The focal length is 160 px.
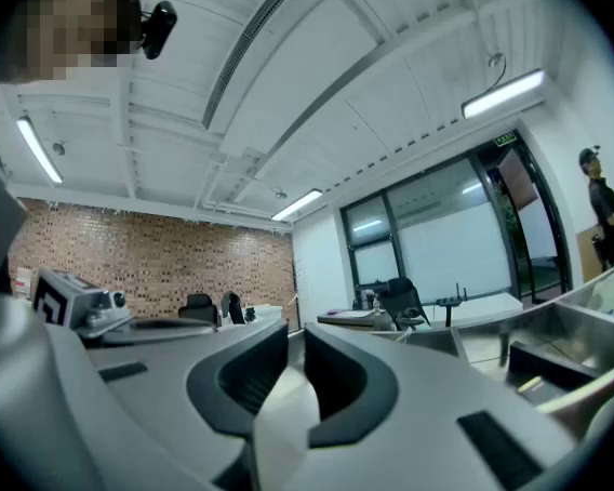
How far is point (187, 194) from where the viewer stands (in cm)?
249.4

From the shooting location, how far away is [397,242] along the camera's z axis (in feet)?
8.877

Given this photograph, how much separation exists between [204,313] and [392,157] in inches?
147.43

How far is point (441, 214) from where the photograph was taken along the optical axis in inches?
87.72

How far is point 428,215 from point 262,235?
136.35 inches

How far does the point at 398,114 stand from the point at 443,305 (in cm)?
233.8

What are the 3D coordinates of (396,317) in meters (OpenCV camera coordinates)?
(0.912, 0.733, 1.499)

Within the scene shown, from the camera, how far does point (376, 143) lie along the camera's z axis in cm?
214.5

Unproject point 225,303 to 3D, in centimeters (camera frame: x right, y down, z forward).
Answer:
(-116.7, 84.3, 213.5)

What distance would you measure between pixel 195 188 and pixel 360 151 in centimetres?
284.8

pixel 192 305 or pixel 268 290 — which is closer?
pixel 192 305

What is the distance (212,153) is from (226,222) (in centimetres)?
159.9

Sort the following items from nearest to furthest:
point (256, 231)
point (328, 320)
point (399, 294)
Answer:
point (399, 294) → point (328, 320) → point (256, 231)

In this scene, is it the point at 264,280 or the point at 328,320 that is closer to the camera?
the point at 328,320

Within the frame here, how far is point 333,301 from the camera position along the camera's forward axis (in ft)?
10.427

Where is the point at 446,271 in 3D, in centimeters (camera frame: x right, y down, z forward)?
(217.8, 42.1, 212.1)

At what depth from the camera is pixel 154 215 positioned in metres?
2.319

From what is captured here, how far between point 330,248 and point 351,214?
2.873 feet

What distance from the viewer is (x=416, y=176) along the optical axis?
2.505 meters

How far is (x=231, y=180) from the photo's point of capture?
2.525m

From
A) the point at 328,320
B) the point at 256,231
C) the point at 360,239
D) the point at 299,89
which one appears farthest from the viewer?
the point at 256,231

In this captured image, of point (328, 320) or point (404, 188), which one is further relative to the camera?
point (404, 188)

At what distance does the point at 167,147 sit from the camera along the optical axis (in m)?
1.494
